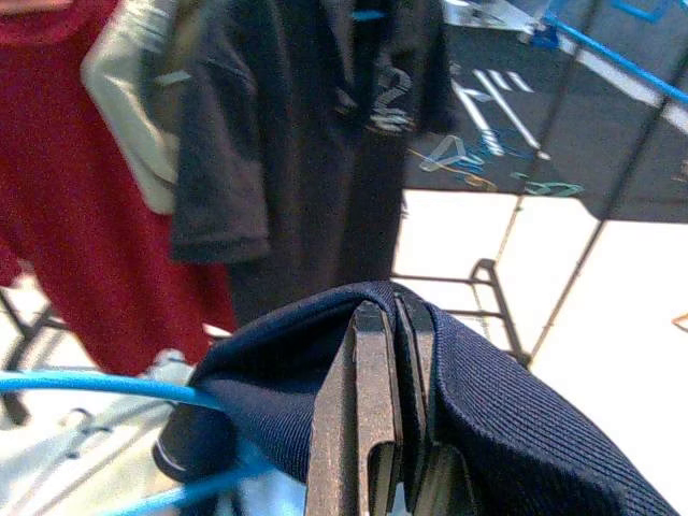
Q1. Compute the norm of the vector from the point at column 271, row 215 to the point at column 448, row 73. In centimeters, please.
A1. Roughly 35.5 centimeters.

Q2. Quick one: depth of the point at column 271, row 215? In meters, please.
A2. Roughly 0.497 meters.

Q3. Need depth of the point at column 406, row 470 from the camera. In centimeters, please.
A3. Roughly 6.9 centimeters.

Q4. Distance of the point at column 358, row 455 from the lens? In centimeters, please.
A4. Roughly 6.1 centimeters.

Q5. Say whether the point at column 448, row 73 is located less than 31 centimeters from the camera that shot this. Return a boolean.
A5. False

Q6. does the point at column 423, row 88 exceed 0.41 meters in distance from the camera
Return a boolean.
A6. True

